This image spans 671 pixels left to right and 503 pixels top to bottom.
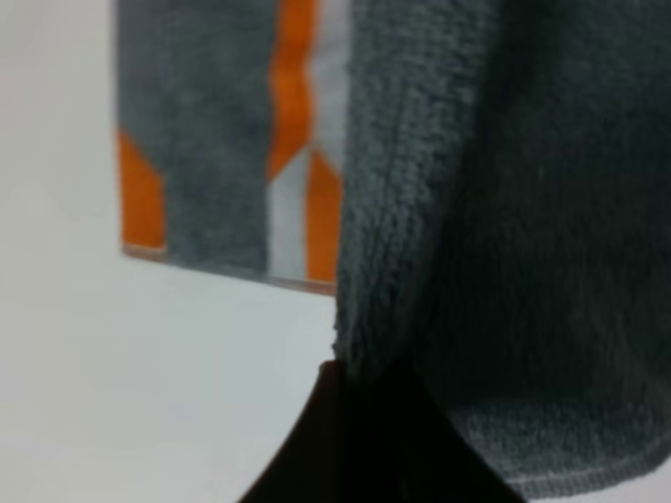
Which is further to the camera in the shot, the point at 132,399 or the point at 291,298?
the point at 132,399

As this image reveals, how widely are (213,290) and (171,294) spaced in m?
0.019

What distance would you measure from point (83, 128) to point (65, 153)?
1.3cm

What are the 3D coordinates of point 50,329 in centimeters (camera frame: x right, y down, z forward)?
(-11.9, 3.4, 27.1)

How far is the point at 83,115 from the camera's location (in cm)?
24.1

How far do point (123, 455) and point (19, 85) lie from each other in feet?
0.513

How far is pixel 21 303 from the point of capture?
0.896ft

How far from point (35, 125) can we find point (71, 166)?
21 mm

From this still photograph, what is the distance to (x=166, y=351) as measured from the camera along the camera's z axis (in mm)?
255

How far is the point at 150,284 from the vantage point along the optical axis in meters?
0.249

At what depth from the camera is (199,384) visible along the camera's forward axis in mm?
253

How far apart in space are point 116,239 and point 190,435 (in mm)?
84

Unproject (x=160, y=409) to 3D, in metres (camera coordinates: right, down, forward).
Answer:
(-0.071, 0.066, 0.262)

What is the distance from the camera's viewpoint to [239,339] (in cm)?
24.1

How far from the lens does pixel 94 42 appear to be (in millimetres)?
232

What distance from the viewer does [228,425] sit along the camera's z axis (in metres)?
0.252

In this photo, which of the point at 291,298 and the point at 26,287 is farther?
the point at 26,287

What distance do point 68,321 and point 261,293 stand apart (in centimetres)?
9.1

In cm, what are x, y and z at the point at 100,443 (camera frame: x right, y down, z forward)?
(-10.1, 8.4, 27.8)

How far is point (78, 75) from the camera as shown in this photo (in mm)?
237
